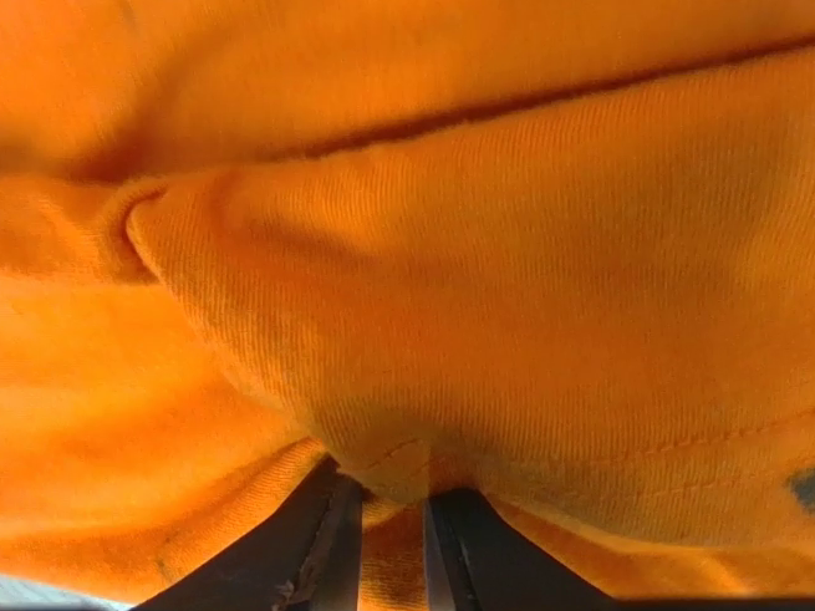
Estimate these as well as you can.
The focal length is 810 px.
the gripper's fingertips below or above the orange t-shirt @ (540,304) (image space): Below
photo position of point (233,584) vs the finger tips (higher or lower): Lower
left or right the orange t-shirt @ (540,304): Right
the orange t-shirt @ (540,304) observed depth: 4.8 inches
